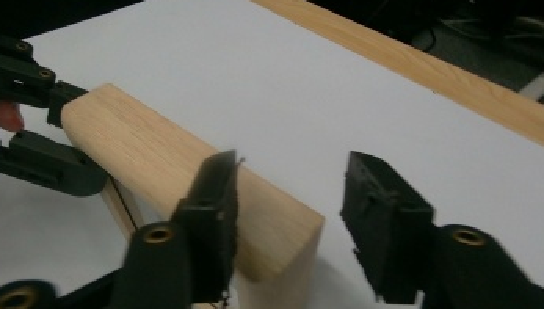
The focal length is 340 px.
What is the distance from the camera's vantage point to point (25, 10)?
2.048 feet

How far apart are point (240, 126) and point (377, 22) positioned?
4.417ft

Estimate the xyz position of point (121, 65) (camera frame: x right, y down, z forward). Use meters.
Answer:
(-0.173, -0.102, 0.386)

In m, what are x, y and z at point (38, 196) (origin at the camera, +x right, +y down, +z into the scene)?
(-0.183, 0.033, 0.257)

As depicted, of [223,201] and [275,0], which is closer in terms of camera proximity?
[223,201]

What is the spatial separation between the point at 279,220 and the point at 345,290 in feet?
0.406

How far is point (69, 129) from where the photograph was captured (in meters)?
0.144

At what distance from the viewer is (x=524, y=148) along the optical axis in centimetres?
30.4

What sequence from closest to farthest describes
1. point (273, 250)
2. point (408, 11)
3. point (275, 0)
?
1. point (273, 250)
2. point (275, 0)
3. point (408, 11)

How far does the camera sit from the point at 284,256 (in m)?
0.107

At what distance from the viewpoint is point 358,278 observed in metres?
0.220

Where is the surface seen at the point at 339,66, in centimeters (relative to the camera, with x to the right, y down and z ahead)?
(7.5, -9.8, 38.8)

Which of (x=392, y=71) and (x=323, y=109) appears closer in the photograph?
(x=323, y=109)

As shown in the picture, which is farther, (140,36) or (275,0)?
(275,0)

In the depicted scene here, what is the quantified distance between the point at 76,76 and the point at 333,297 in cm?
34.9

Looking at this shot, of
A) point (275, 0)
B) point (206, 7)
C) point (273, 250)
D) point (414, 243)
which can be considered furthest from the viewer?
point (275, 0)

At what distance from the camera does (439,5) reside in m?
1.734

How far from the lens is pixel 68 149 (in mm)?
146

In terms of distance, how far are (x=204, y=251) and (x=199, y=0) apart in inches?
20.02

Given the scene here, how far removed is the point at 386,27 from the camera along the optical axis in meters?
1.519

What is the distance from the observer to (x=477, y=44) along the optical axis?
5.458 feet

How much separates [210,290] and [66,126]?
0.371ft

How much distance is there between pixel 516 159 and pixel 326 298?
0.210m
